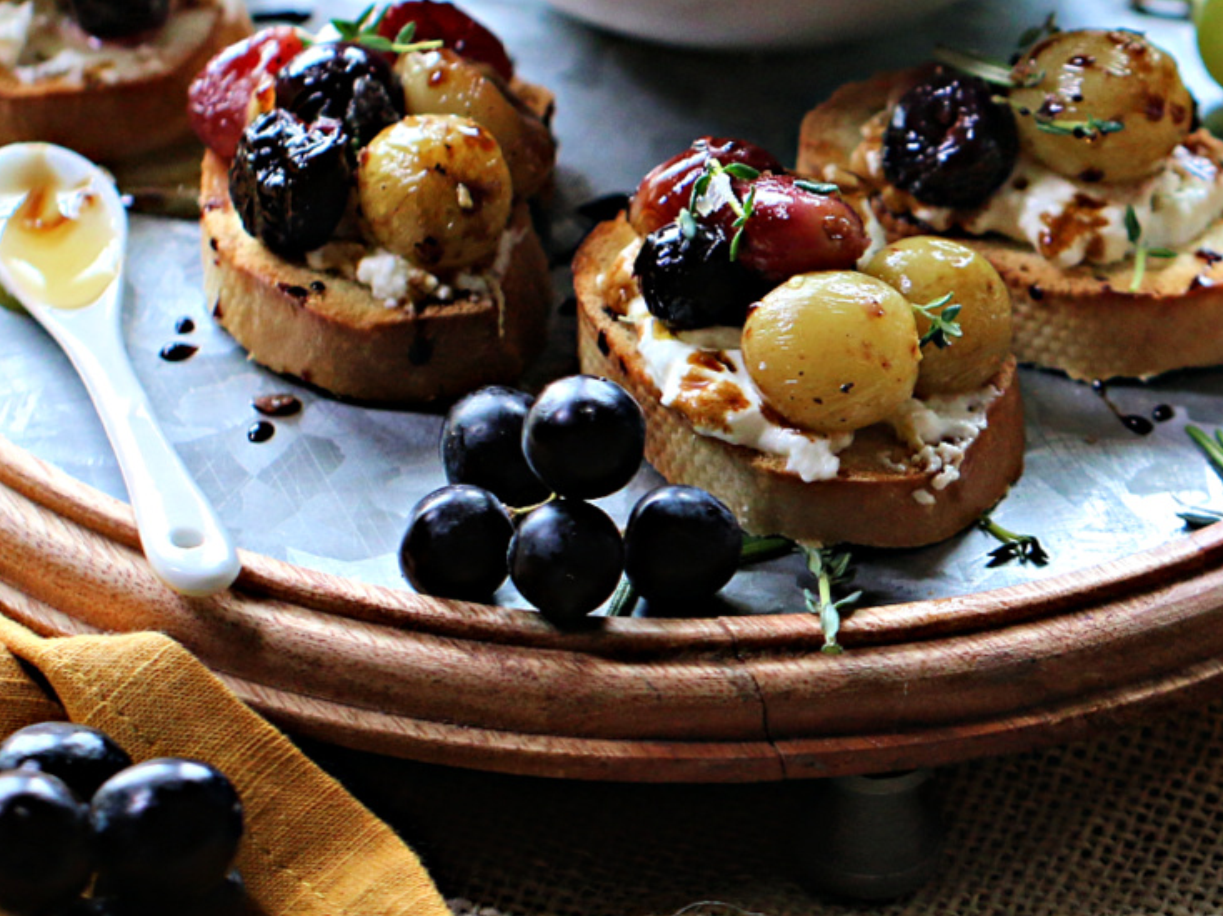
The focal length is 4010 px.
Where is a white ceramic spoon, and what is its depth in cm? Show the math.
Pixel: (85, 310)
Edges: (7, 149), (212, 592)
Size in the image = √((212 - 7)² + (592 - 149)²) = 488 px
Physical size ≈ 6.9 cm
Depth = focal length · physical size / size in the image = 4010 · 6.9 / 488 = 56.7 cm
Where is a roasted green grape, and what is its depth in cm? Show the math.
Pixel: (1100, 107)
Edges: (1012, 85), (1195, 124)
Size in the image = √((1195 - 1012)² + (124 - 85)²) = 187 px
Physical size ≈ 2.7 cm
Depth = focal length · physical size / size in the image = 4010 · 2.7 / 187 = 57.9 cm
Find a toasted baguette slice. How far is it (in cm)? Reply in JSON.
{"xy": [1097, 300], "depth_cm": 56.2}
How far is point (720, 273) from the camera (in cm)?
53.3
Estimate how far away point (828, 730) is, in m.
0.518
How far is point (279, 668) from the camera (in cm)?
51.9
